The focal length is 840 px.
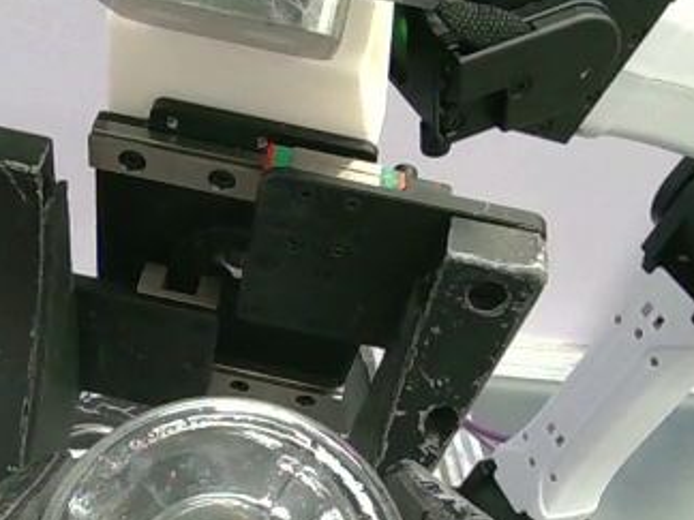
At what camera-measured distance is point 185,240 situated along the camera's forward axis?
0.21 m

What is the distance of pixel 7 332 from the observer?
0.18 m

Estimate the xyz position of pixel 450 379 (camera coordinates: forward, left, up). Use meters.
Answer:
(0.187, -0.023, -0.027)

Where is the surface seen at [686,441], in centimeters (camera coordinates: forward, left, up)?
(90.4, -35.2, -19.2)

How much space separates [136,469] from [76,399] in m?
0.11

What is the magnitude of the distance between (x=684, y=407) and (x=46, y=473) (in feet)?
3.05

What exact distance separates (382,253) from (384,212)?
1.2 centimetres

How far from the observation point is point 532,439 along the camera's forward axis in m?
0.58

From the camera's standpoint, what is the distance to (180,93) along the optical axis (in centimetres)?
18.2

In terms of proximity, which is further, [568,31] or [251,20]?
[568,31]

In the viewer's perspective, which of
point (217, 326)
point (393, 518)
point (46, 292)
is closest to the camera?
point (393, 518)

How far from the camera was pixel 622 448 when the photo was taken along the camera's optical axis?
1.788 ft

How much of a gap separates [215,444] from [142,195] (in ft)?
0.30

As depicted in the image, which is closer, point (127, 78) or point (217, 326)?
point (127, 78)

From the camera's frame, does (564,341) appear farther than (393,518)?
Yes

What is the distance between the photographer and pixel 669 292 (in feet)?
1.61

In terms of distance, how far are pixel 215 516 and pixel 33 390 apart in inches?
3.20

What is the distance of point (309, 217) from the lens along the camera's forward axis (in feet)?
0.60

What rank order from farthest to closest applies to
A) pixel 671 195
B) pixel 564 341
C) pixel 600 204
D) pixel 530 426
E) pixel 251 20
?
pixel 564 341 → pixel 600 204 → pixel 530 426 → pixel 671 195 → pixel 251 20

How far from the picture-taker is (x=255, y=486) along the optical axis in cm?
12.1

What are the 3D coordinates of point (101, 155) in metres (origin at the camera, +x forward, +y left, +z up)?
(0.182, 0.054, 0.023)

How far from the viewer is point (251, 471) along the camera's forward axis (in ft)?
0.40

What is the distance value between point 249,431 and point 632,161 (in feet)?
2.56
